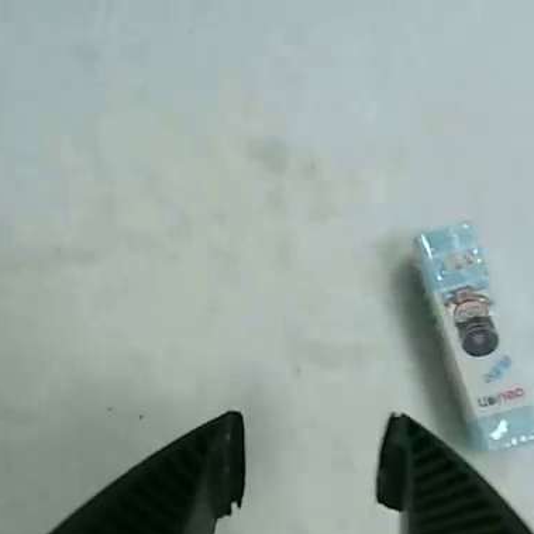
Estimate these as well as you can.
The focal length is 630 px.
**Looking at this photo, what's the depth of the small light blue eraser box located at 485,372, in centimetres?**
roughly 16.2 cm

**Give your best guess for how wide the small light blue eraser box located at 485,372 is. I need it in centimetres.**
roughly 1.5 cm

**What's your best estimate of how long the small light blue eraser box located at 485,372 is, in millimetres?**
roughly 59 mm

